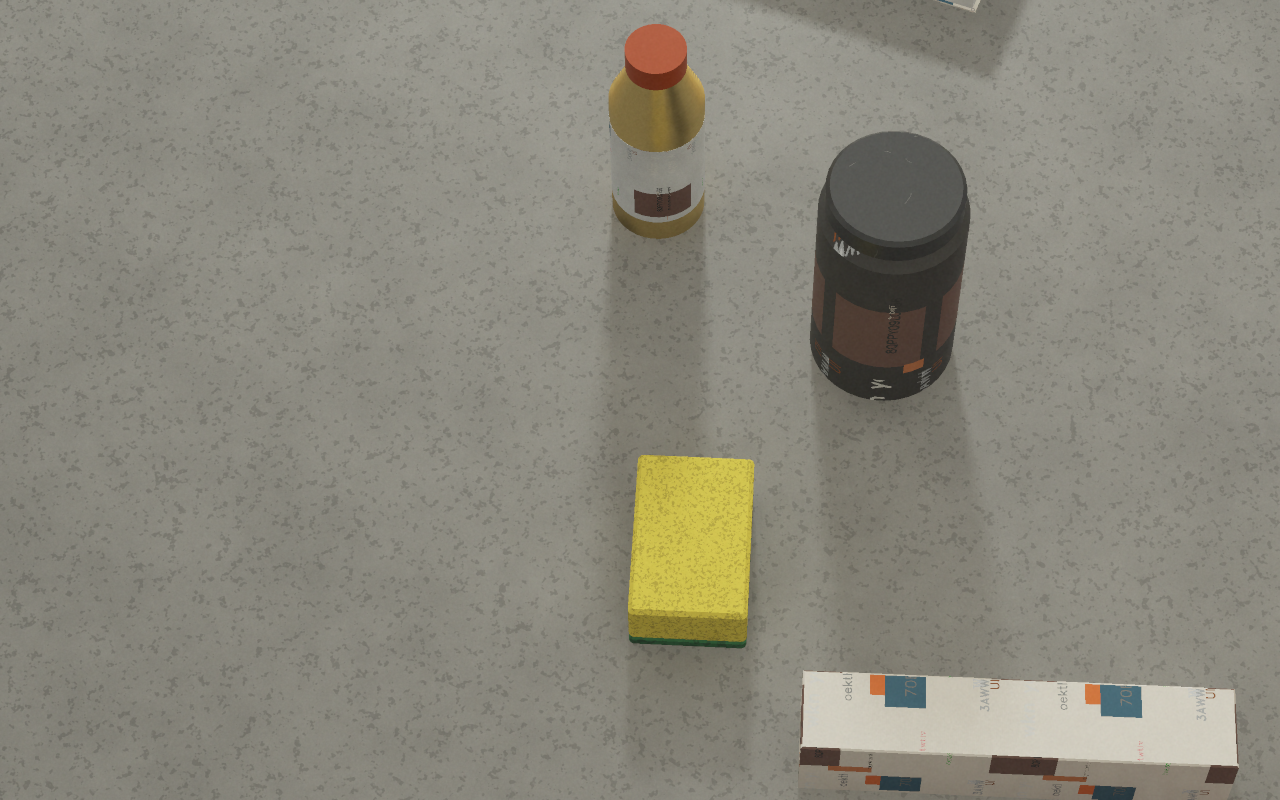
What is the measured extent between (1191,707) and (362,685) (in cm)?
38.2

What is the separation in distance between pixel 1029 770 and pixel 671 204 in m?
0.349

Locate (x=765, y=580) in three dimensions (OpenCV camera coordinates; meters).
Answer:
(0.060, 0.086, 1.452)

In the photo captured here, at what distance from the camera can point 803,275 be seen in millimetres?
1541

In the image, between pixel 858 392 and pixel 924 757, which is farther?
pixel 858 392

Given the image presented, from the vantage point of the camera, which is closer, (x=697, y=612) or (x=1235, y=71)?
(x=697, y=612)

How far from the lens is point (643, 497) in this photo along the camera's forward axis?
4.720ft

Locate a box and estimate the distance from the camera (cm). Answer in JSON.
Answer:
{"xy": [1016, 737], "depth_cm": 135.9}

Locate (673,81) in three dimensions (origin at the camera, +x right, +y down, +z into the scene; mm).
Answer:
(16, -153, 1458)

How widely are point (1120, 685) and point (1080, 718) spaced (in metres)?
0.025

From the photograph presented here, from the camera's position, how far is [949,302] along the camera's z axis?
56.84 inches

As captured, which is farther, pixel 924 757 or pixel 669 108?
pixel 669 108

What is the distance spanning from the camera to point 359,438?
58.89 inches

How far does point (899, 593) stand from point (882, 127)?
27.3cm

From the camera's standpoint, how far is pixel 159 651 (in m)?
1.438

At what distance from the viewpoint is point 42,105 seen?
1603 mm

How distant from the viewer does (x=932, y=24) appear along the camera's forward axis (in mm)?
1622

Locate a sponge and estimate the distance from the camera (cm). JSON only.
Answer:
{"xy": [691, 551], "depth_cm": 142.3}

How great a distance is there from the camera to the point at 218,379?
1.515m
